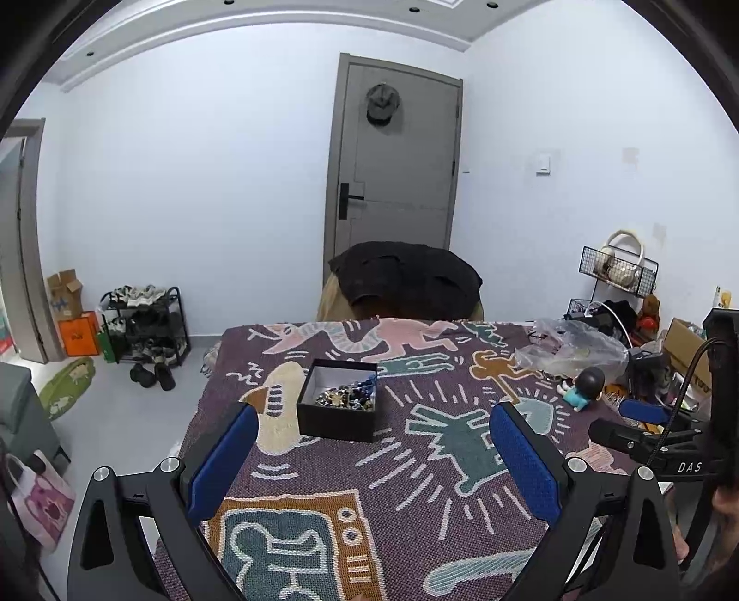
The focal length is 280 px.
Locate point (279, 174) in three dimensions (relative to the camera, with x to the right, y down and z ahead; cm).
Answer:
(-56.9, -89.7, 151.3)

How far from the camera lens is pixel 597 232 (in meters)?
0.79

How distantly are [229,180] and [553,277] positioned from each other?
1849 millimetres

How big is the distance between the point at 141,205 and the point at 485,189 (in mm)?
2219

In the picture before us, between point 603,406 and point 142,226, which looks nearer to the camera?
point 603,406

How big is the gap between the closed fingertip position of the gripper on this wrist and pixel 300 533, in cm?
22.7

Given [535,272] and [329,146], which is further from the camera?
[329,146]

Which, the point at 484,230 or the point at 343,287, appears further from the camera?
the point at 484,230

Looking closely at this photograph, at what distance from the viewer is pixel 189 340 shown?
5.810 ft

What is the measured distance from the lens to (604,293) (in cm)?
78.6

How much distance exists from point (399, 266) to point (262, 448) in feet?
2.21

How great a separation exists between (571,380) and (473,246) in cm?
132.9

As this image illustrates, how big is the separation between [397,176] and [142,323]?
6.461 feet

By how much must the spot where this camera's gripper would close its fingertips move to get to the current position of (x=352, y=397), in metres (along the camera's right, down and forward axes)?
(-0.029, 0.078, 0.282)

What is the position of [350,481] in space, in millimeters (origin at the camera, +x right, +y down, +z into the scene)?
(-26, 193, 307)

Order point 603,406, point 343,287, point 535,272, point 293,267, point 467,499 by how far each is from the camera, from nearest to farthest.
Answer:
point 467,499
point 603,406
point 343,287
point 535,272
point 293,267

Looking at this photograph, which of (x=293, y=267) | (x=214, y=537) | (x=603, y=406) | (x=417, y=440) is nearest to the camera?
(x=214, y=537)

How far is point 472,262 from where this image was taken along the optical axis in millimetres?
1688

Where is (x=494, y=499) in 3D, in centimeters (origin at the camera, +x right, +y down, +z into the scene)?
(15.2, 22.1, 28.0)

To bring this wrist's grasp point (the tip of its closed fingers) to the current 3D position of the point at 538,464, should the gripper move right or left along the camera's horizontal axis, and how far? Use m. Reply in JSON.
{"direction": "right", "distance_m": 0.053}

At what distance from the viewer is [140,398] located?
1244 mm

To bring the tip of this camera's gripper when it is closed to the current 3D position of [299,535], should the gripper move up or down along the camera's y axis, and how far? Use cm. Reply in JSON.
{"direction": "down", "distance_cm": 19.0}

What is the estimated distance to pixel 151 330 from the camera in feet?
4.80

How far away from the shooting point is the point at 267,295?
1829 mm

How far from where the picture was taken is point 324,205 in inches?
65.70

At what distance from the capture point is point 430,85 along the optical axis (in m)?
1.42

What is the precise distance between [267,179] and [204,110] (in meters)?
0.69
